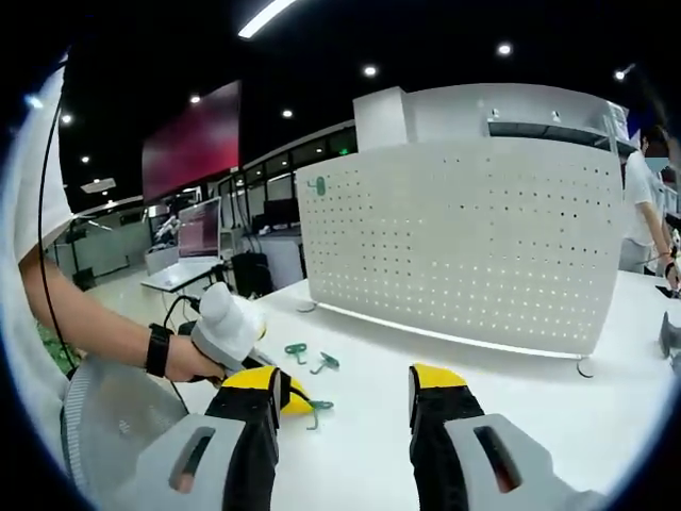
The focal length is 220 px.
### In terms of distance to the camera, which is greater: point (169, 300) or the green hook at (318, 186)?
point (169, 300)

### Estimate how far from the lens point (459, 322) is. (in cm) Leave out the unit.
37.4

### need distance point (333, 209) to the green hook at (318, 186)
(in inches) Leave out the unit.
2.7

